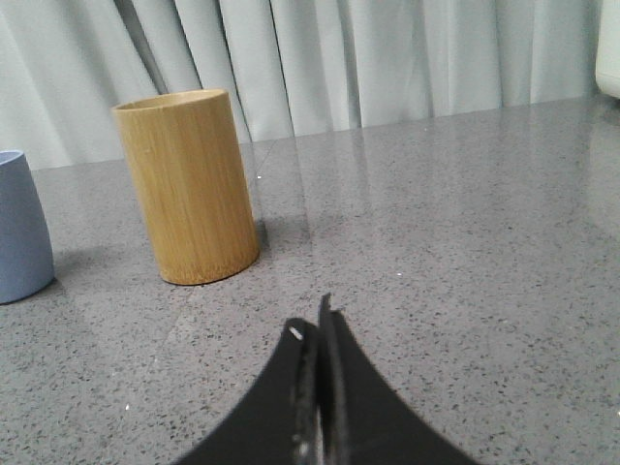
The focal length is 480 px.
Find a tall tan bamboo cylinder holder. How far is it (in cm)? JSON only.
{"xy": [179, 136], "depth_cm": 31.3}
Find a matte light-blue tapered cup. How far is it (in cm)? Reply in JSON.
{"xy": [26, 261], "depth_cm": 36.9}
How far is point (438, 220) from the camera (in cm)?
39.5
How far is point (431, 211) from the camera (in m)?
0.414
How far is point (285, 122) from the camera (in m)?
0.762
